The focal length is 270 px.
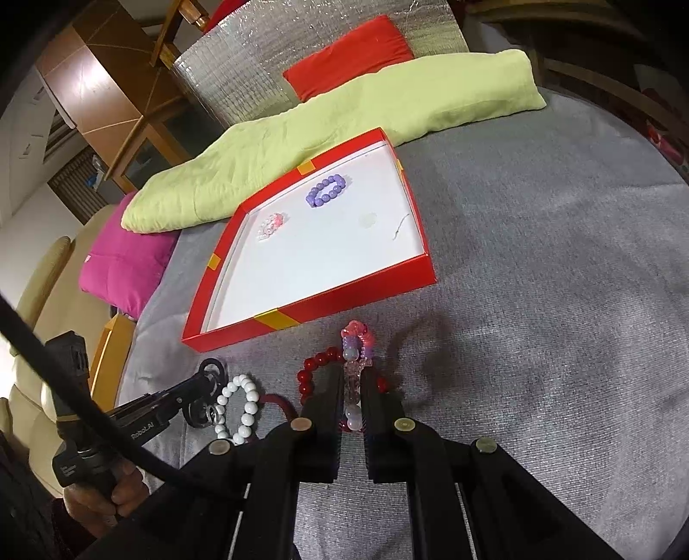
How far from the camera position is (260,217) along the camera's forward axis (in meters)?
0.378

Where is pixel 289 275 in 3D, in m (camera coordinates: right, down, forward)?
(-0.059, -0.028, 0.256)

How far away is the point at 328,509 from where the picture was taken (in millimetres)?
124

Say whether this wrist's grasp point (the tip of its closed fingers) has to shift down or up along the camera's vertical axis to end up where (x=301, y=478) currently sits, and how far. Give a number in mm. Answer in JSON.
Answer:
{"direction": "down", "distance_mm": 18}

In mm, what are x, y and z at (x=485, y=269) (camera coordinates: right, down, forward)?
(94, -23, 164)

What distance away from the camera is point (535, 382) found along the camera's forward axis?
0.363 feet

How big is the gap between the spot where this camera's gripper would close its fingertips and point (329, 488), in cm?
7.6

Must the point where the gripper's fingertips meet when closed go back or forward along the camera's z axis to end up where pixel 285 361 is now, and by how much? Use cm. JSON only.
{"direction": "forward", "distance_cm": 7.2}

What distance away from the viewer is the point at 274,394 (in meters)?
0.186

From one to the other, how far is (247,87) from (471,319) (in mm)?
1084

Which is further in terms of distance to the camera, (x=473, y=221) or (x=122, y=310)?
(x=122, y=310)

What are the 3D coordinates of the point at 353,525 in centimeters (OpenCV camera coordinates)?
(0.3, 12.7, 11.3)

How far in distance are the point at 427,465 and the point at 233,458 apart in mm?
57

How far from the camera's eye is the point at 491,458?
0.060m

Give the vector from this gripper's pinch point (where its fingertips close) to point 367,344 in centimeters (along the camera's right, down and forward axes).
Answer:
(1.0, -1.3, 1.9)

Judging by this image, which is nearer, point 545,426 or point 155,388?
point 545,426

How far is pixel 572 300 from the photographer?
0.396ft

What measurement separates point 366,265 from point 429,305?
2.63 inches

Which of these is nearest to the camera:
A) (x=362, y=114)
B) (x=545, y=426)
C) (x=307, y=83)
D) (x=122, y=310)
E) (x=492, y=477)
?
(x=492, y=477)

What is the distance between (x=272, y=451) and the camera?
65 millimetres

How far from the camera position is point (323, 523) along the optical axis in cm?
11.9

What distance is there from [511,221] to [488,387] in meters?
0.135

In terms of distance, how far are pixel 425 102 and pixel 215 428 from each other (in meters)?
0.457

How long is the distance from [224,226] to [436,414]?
0.485 m

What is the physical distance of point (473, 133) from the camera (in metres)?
0.270

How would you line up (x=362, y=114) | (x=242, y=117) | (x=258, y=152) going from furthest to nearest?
(x=242, y=117) → (x=258, y=152) → (x=362, y=114)
